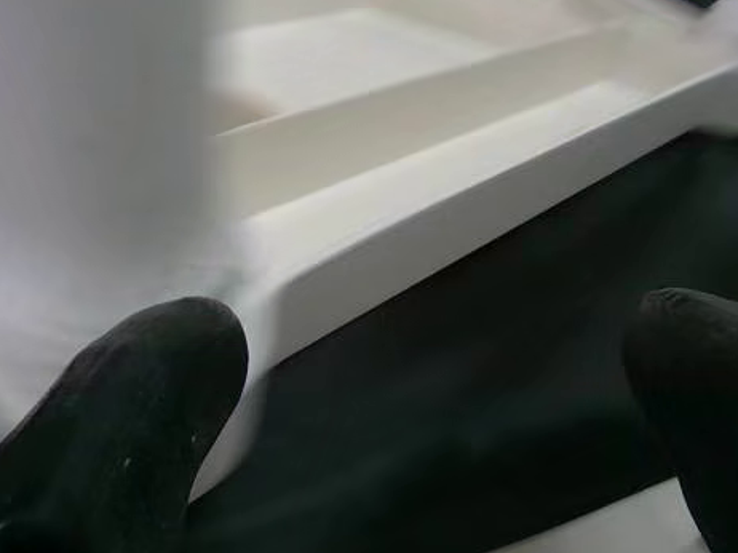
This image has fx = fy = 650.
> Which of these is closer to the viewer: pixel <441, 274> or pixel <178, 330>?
pixel <178, 330>
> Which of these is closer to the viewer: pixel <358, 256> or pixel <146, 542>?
pixel <146, 542>
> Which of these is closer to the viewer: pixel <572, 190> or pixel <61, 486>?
pixel <61, 486>
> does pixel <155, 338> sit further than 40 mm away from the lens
yes
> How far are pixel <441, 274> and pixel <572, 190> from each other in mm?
68 mm
